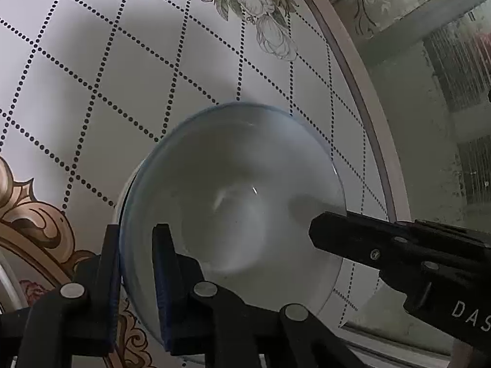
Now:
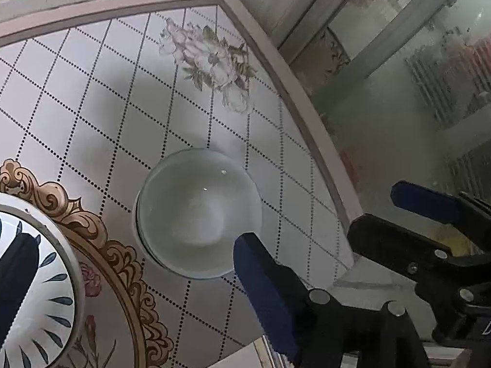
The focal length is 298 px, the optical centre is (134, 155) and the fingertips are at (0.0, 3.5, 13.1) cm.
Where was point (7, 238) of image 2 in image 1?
out of view
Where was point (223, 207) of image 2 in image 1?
[266, 204]
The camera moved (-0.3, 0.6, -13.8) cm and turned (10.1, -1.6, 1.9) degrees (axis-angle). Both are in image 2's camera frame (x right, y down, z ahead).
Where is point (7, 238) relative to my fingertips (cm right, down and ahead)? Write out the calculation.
Match in image 1: out of view, so can't triangulate
Depth by eye: about 28.0 cm
Right of the camera: about -13.1 cm
Down from the camera: about 8.6 cm
Offset = (right, down, depth) - fingertips = (-13.1, 8.6, 28.0) - (0.0, 3.5, 13.1) = (-13.1, 5.1, 14.9) cm
Would the fingertips close on that exact spot? no
